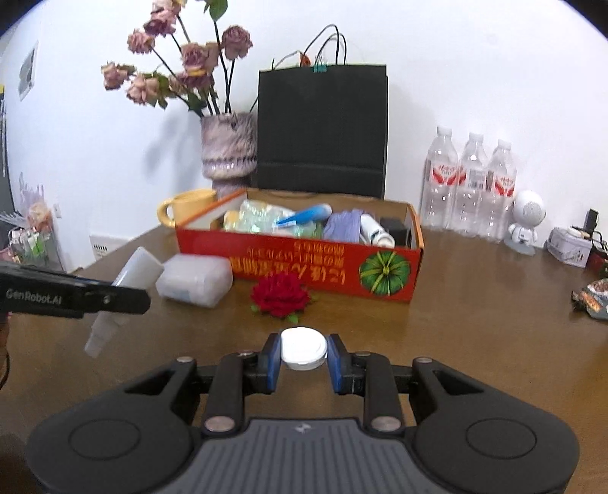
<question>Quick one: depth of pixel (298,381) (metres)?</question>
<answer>0.226</answer>
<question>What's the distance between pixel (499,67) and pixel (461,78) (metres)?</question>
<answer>0.101</answer>
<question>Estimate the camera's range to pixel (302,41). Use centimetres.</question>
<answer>46.8</answer>
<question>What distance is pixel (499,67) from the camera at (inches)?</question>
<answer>14.2</answer>
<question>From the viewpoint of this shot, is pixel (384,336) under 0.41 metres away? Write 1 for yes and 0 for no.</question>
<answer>1</answer>
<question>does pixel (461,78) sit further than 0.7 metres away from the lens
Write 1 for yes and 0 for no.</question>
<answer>0</answer>
